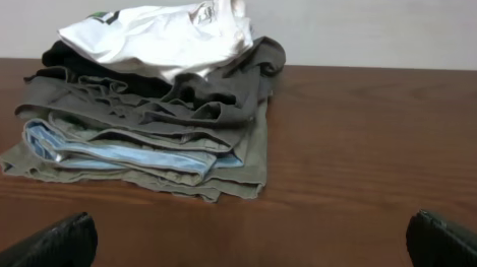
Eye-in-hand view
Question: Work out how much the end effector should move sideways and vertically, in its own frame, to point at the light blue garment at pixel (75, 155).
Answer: left: 7.0 in; down: 4.5 in

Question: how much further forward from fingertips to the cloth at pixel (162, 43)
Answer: about 11.5 in

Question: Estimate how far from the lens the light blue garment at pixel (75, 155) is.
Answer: about 13.0 in

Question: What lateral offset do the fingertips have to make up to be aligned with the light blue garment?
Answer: left: 7.0 in

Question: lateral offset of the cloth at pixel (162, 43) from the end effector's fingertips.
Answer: left: 4.0 in

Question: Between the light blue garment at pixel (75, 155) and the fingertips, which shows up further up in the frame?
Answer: the light blue garment at pixel (75, 155)

